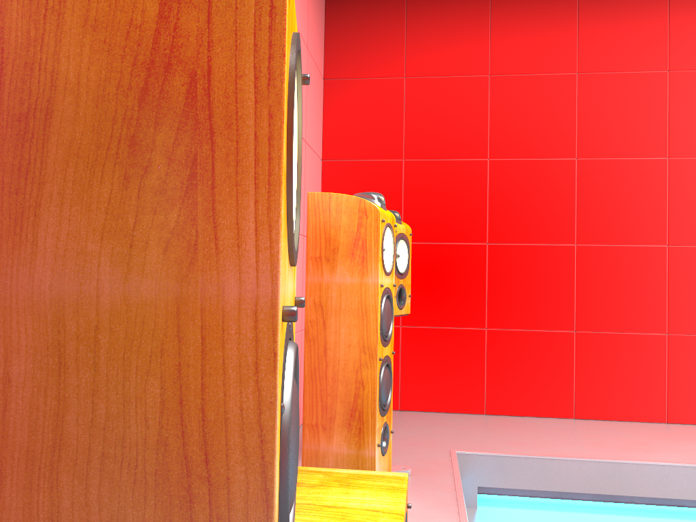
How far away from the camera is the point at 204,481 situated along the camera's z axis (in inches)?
12.8

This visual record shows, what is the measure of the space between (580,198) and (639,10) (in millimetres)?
1134

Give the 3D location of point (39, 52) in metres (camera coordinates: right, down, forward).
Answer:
(-0.17, -0.11, 0.33)

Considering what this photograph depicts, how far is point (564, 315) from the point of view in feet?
11.4

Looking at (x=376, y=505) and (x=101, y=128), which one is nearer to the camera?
(x=101, y=128)

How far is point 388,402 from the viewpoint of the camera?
6.13 feet

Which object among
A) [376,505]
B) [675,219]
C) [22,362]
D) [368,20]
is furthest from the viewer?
[368,20]

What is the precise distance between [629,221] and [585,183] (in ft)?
1.07

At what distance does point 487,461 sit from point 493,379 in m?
0.84

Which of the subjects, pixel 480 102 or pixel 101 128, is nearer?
pixel 101 128

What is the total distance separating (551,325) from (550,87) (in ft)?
4.55

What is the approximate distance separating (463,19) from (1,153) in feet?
12.0

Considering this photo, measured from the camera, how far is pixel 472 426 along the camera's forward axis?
3.23 meters

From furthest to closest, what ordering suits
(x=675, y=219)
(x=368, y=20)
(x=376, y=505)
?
(x=368, y=20) → (x=675, y=219) → (x=376, y=505)

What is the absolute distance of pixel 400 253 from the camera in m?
2.41

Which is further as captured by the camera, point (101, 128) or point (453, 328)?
point (453, 328)

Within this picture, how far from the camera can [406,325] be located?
11.8ft

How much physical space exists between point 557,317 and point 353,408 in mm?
2093

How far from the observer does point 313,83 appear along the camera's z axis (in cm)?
339

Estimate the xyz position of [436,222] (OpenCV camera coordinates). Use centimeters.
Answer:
(53, -23, 359)

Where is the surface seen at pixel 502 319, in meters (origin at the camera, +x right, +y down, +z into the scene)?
(0.90, 0.34, 3.52)

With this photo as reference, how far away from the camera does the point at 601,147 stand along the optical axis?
348 cm

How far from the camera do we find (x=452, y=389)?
354 centimetres
